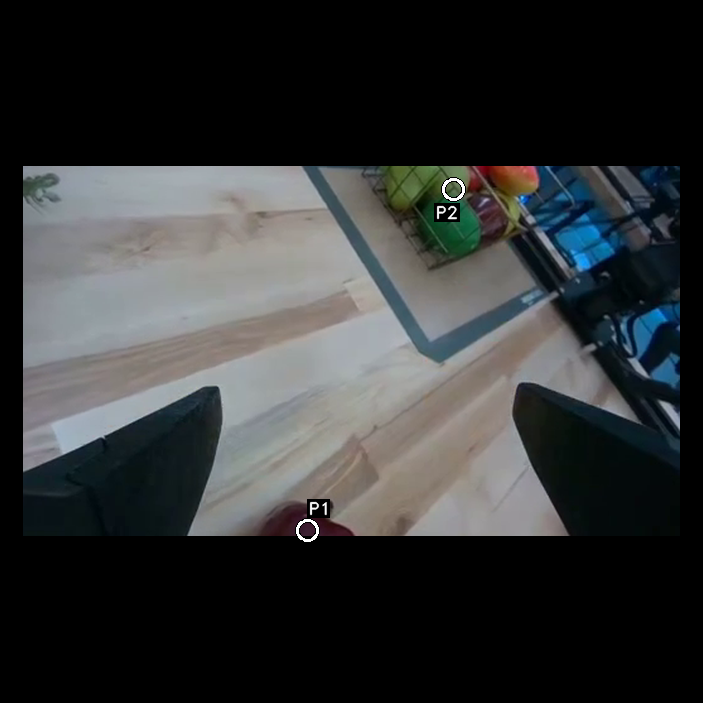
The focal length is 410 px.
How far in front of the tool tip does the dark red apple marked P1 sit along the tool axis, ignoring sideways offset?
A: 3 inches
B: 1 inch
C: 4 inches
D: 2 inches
A: 3 inches
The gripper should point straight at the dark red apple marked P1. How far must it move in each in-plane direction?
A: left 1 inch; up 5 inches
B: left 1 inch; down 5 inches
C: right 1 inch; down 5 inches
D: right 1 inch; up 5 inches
B: left 1 inch; down 5 inches
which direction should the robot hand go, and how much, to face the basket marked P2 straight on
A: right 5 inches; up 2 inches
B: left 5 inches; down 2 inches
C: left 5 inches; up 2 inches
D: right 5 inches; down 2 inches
A: right 5 inches; up 2 inches
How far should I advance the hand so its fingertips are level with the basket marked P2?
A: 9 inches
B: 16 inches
B: 16 inches
